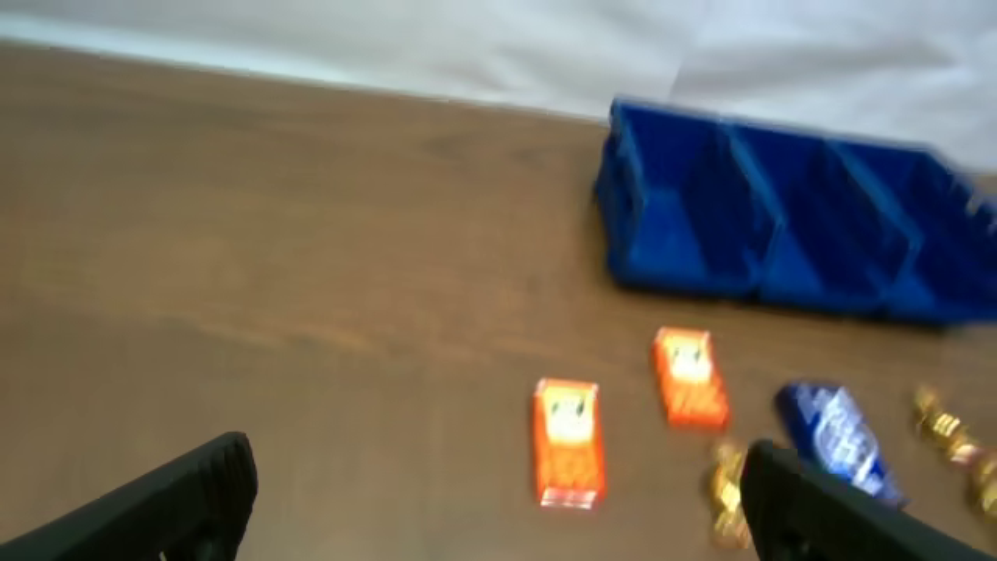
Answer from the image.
If a sideways scanning beam hits the gold-wrapped candy at <732, 535> after the orange pack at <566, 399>, is it travelling toward the right or left? Format: JSON
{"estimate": "right"}
If the gold-wrapped candy at <732, 535> swapped spots with whatever lies at the centre of the frame, would the centre item head left or right? Format: JSON
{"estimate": "right"}
Cropping away the lower part of the picture bit by bit, which of the orange pack or the gold-wrapped candy at <732, 535> is the last to remain? Format: JSON
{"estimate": "the orange pack"}
Viewing this photo on a small screen that starts at the top and scrolls down, which of the gold-wrapped candy at <732, 535> or the orange pack comes into view last? Format: JSON
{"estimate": "the gold-wrapped candy"}
